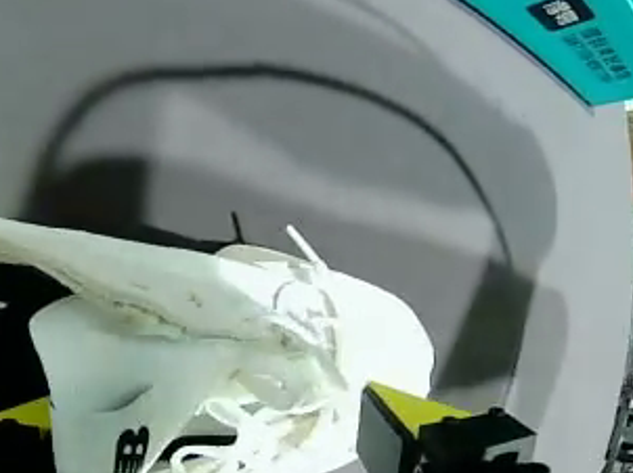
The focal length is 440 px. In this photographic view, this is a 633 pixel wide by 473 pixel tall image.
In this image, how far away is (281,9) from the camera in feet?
0.761

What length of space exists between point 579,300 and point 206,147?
471 millimetres

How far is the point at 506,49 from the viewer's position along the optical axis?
37.9 centimetres

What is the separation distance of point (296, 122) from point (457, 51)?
18.2cm

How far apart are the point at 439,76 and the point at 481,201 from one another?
3.96 inches

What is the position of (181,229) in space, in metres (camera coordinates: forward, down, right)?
(0.196, -0.003, -0.062)

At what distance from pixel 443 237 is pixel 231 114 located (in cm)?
17.0

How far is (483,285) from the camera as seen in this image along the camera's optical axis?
1.092 ft

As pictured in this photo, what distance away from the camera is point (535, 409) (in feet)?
1.331

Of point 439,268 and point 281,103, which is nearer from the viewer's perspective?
point 281,103

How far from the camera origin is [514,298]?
1.194 feet

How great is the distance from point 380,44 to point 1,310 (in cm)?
26.5

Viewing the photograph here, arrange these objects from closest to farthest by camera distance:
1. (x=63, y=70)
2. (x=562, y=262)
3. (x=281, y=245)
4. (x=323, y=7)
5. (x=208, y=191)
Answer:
1. (x=63, y=70)
2. (x=208, y=191)
3. (x=281, y=245)
4. (x=323, y=7)
5. (x=562, y=262)

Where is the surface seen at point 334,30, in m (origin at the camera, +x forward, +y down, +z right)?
(0.253, -0.126, 0.015)

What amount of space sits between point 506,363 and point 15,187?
38.4 cm

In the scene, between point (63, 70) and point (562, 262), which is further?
point (562, 262)

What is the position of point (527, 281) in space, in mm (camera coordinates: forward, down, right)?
(378, 41, 197)

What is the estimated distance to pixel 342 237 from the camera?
0.251 m

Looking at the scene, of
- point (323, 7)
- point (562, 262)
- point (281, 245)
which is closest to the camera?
point (281, 245)

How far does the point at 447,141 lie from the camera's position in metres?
0.310

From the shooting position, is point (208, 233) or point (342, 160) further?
point (342, 160)

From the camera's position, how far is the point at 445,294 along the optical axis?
0.998 ft

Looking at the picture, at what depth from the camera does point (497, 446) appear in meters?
0.075
